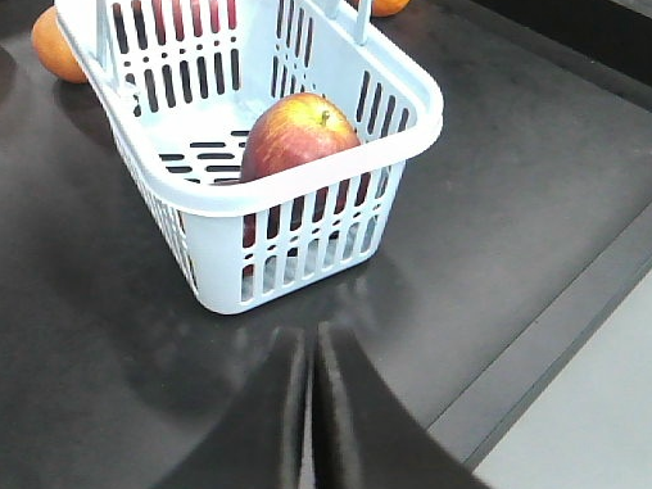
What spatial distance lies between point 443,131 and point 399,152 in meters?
0.251

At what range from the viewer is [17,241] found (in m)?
0.493

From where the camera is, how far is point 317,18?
0.488m

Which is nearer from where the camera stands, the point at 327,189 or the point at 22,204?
the point at 327,189

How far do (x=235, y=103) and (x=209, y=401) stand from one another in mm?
307

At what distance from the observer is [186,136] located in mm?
582

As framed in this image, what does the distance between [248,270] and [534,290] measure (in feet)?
0.735

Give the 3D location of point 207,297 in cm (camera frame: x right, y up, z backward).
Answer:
(-8.3, -3.7, -44.1)

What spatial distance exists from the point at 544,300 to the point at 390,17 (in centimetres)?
42.7

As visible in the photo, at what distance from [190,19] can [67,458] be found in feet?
1.152

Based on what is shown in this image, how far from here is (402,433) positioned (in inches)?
3.22

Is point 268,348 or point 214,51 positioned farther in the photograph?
point 214,51

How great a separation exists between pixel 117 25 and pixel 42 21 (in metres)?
0.125

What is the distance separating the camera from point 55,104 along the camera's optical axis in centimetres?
60.8

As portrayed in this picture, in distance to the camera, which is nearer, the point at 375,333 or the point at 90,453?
the point at 90,453

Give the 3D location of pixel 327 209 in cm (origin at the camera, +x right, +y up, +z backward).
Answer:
(0.1, 2.2, -41.3)

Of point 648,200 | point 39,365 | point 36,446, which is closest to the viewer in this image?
point 36,446

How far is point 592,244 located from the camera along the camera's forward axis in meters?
0.532

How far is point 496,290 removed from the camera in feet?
1.624

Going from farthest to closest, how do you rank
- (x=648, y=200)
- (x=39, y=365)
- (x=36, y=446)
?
(x=648, y=200)
(x=39, y=365)
(x=36, y=446)

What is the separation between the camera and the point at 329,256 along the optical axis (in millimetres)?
468

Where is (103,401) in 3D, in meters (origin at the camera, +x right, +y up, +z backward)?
(-0.143, -0.100, -0.411)

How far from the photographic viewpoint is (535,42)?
0.741 m
